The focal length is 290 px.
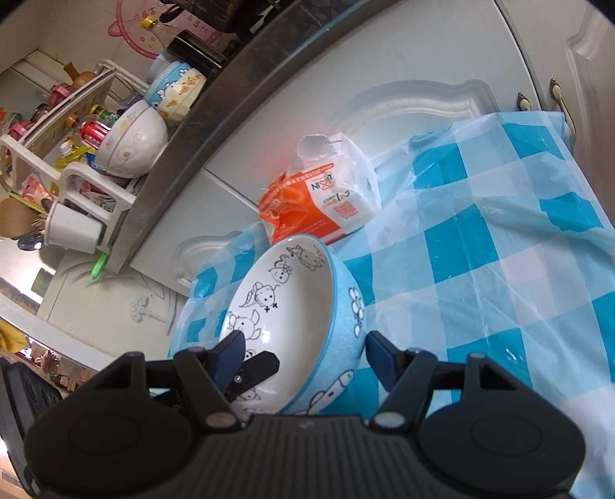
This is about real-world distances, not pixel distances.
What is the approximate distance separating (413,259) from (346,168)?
4.04 inches

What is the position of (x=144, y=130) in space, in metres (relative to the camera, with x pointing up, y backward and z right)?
(0.186, -0.314, -0.226)

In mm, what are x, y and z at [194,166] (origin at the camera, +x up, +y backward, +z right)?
(123, -323, -142)

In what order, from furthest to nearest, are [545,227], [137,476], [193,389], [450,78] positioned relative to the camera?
[450,78] > [545,227] > [193,389] > [137,476]

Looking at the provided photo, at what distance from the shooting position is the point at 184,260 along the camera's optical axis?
0.519 meters

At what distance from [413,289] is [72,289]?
2.304 feet

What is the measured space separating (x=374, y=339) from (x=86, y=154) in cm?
51.8

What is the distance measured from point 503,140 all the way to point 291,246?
0.705ft

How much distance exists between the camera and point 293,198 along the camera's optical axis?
26.6 cm

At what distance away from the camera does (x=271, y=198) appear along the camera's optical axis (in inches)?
11.12

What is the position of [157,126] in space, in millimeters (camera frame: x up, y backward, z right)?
(200, -335, -216)

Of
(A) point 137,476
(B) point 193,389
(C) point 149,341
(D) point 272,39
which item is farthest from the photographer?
(C) point 149,341

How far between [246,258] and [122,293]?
42.0 centimetres

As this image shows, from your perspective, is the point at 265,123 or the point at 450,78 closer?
the point at 450,78

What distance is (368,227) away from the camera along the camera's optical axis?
26.3cm

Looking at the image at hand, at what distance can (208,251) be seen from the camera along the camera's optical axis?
0.484m

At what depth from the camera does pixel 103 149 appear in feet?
0.958

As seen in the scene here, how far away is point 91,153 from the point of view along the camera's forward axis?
35.6 centimetres

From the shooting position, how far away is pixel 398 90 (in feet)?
0.753

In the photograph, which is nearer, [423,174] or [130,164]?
[423,174]

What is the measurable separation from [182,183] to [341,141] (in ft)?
0.721

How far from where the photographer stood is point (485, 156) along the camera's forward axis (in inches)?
8.07
